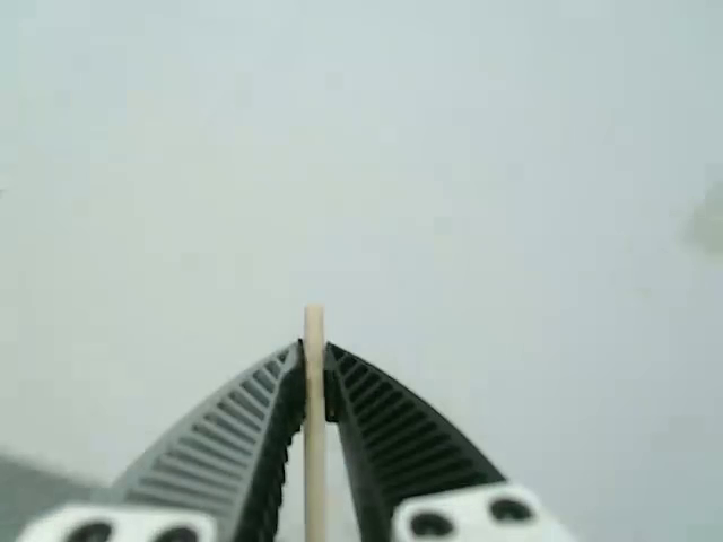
lens-to-pixel (x=194, y=52) distance: 33.4 centimetres.
pixel (x=495, y=395) depth from viewpoint: 42.2 centimetres.
depth reading for pixel (x=651, y=81): 32.5 centimetres.
distance camera to pixel (x=450, y=278): 39.6 centimetres.
pixel (x=682, y=69) camera range: 31.8 centimetres.
pixel (x=134, y=308) z-depth: 42.4 centimetres.
camera depth of pixel (x=360, y=22): 32.2 centimetres.
distance between pixel (x=682, y=69) and pixel (x=450, y=278): 20.1 centimetres.
